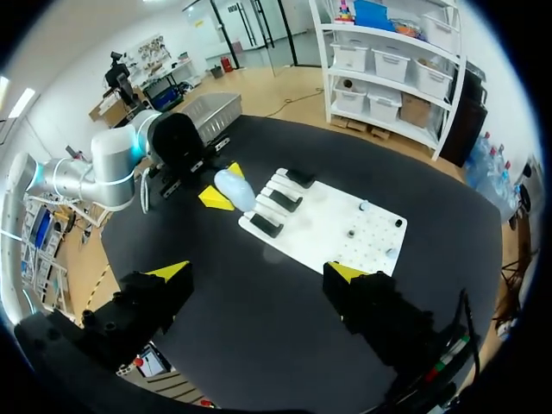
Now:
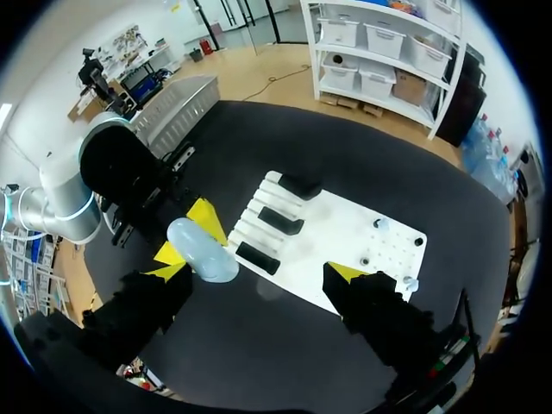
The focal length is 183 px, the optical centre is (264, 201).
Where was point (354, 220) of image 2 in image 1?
[343, 204]
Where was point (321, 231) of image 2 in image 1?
[316, 210]
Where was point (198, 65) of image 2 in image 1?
[219, 81]
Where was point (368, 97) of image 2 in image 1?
[376, 120]
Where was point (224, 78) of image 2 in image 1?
[245, 97]
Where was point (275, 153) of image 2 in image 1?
[285, 156]
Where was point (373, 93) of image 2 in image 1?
[380, 116]
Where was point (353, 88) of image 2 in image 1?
[362, 112]
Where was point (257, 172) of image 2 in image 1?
[270, 167]
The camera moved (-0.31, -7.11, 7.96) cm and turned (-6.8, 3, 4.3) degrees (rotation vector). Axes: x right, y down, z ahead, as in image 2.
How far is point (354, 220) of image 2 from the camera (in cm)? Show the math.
Same point in image 1: (343, 204)
Lens distortion: too large to triangulate
Depth ≈ 24.5 cm
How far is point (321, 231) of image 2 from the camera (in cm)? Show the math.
Same point in image 1: (316, 210)
Lens distortion: small
Without the rotation = (316, 210) rotated by (6.8, -3, -4.3) degrees = (306, 185)
Disparity in y = 185 − 231 = -46 px
Pixels from centre = 185 − 201 = -16 px
Depth = (focal length × move down − pixels from centre × move ahead) ÷ disparity = (183 × (-7.11) − (-16) × 7.96) ÷ (-46) = (-1301.13 − (-127.36)) ÷ (-46) = -1173.77 ÷ (-46) = 25.5 cm
